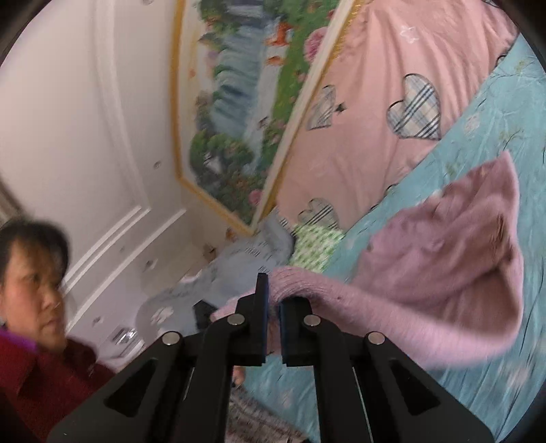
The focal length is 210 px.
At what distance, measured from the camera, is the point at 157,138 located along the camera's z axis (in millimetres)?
1435

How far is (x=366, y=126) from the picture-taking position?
51.6 centimetres

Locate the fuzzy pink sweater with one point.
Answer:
(444, 259)

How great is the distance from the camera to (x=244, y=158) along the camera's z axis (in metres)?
1.255

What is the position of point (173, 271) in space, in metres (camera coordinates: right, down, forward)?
(-1.580, 0.727, 3.083)

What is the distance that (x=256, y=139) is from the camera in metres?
1.095

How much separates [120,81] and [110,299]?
262.0 cm

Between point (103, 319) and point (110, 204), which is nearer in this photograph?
point (110, 204)

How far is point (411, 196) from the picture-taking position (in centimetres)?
46.9

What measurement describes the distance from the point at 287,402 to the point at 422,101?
79.8 centimetres

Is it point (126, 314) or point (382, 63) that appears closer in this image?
point (382, 63)

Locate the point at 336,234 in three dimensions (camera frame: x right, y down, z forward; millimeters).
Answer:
(278, 36, 867)

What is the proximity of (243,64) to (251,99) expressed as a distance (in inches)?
7.70

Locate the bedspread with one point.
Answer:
(478, 136)

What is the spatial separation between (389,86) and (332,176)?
0.372 meters

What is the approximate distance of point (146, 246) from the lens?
2227mm

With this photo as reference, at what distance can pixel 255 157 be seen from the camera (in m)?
1.198

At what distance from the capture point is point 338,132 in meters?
0.587

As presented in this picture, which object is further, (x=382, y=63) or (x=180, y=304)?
(x=180, y=304)
